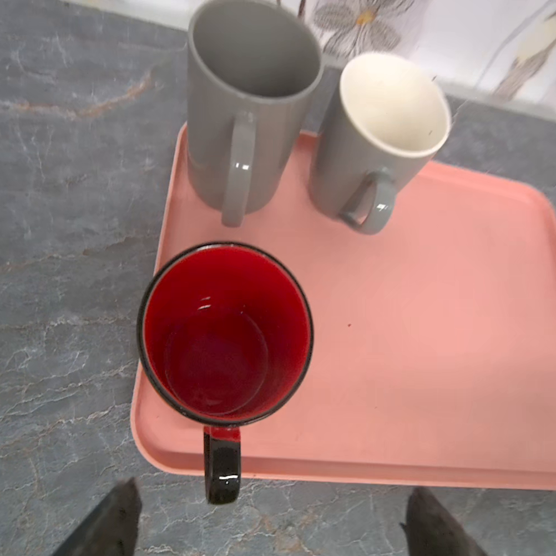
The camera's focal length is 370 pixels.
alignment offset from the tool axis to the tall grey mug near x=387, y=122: Right 91 mm / up 68 mm.
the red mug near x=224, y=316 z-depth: 264 mm.
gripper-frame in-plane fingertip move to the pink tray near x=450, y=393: Right 146 mm / down 115 mm.
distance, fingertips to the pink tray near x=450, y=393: 251 mm.
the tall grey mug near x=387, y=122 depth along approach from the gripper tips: 244 mm.
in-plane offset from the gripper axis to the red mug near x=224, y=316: Left 31 mm / down 46 mm.
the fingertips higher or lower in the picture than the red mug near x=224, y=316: Lower.
